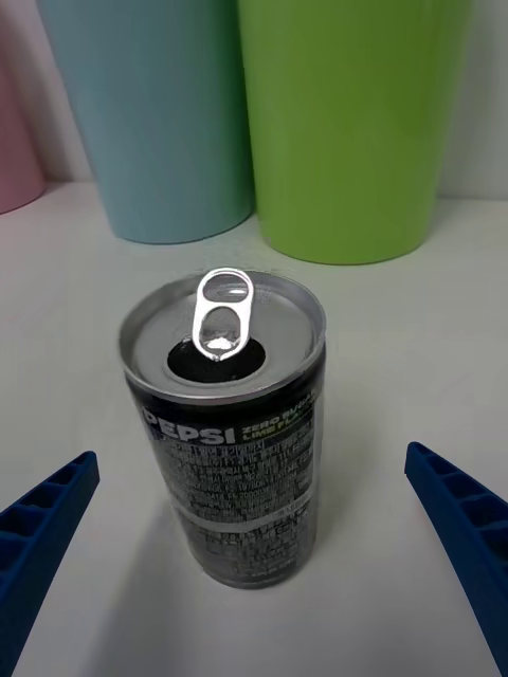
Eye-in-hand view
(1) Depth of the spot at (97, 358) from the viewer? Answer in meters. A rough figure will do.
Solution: about 0.26 m
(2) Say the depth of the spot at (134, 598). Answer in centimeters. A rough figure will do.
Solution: about 15 cm
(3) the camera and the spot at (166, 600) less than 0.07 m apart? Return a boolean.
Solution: false
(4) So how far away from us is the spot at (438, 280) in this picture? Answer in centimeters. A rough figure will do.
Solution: about 30 cm
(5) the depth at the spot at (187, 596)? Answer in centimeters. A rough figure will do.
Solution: about 15 cm
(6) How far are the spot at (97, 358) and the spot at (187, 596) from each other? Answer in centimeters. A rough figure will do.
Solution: about 15 cm
